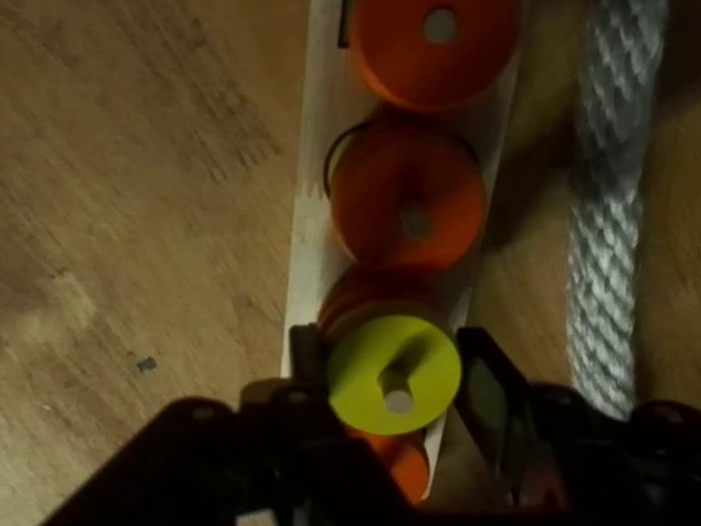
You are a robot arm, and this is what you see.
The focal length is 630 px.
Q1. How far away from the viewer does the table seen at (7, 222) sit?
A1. It's 17.6 cm away.

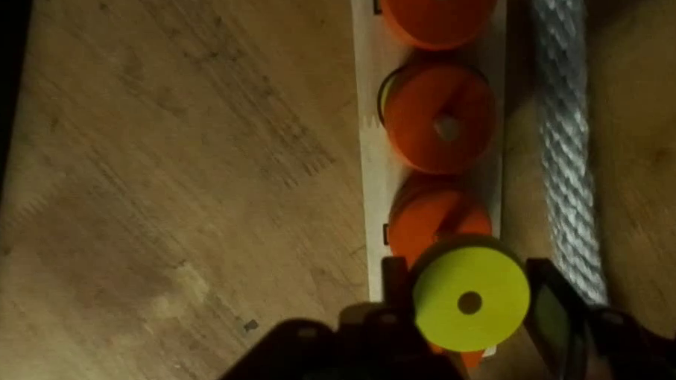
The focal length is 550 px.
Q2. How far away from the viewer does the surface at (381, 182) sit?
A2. It's 20.4 cm away.

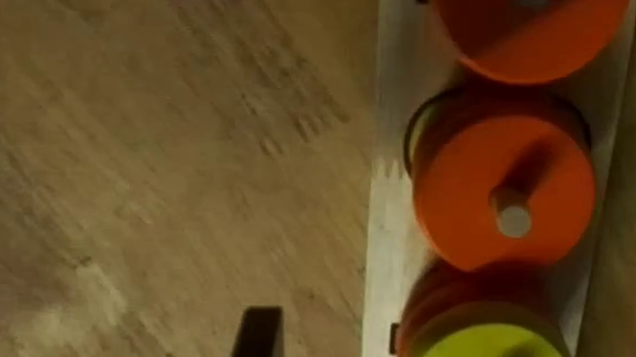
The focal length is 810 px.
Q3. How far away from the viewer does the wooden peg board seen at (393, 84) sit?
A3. It's 17.8 cm away.

